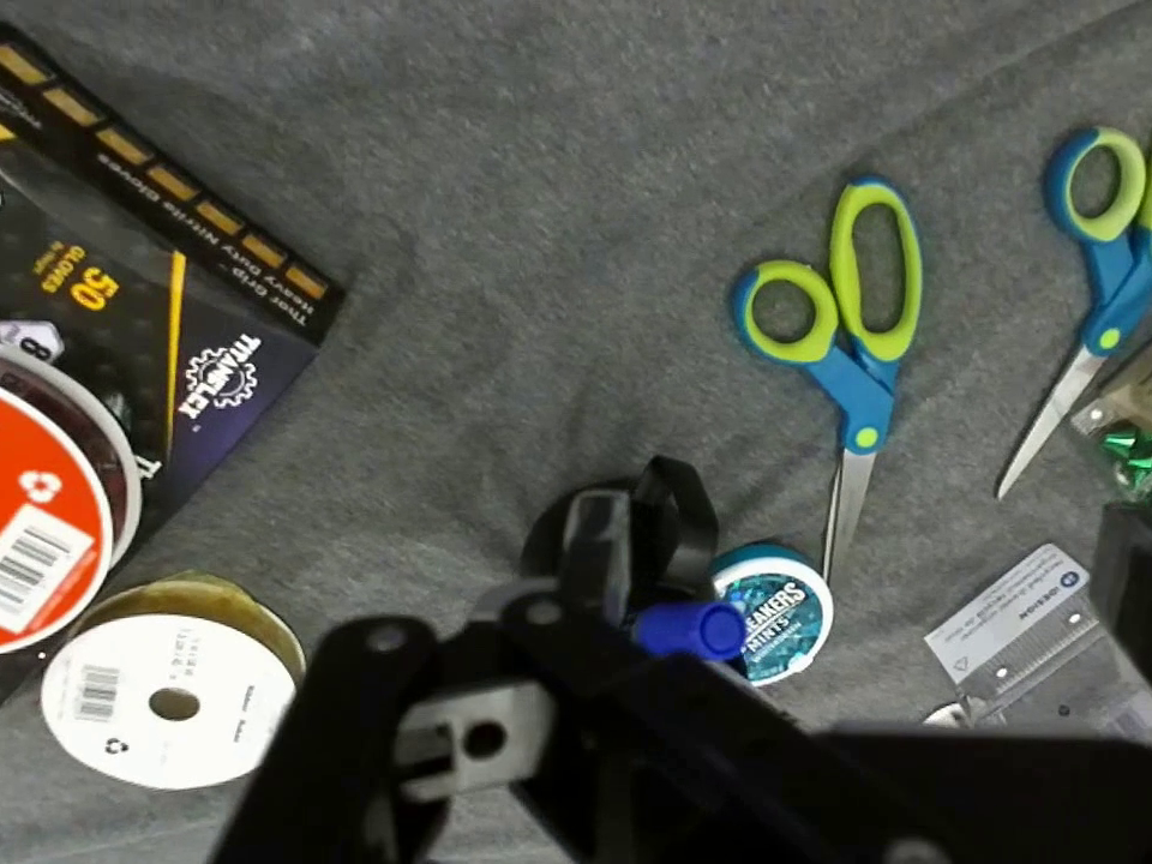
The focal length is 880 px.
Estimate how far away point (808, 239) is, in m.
0.373
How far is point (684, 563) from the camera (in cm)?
31.8
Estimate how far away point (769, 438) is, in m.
0.412
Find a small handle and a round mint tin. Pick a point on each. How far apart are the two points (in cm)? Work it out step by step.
Small handle: at (868, 193), depth ~ 36.1 cm
Round mint tin: at (767, 580), depth ~ 42.4 cm
Gap in the image plane ~ 17.3 cm
Depth gap = 42.4 - 36.1 = 6.3 cm
Total distance = sqrt(gap in the image plane**2 + depth gap**2) = sqrt(17.3**2 + 6.3**2) = 18.4 cm
